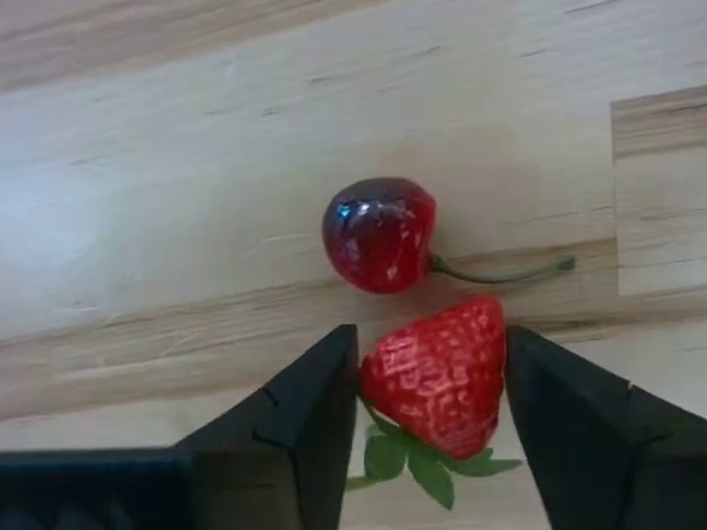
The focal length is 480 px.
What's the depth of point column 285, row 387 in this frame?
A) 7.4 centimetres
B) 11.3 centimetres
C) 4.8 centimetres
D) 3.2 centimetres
A) 7.4 centimetres
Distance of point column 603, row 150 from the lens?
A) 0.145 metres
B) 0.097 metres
B) 0.097 metres
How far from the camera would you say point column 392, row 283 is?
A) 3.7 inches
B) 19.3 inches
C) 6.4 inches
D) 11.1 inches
A) 3.7 inches
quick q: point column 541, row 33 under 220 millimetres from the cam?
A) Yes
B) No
A) Yes
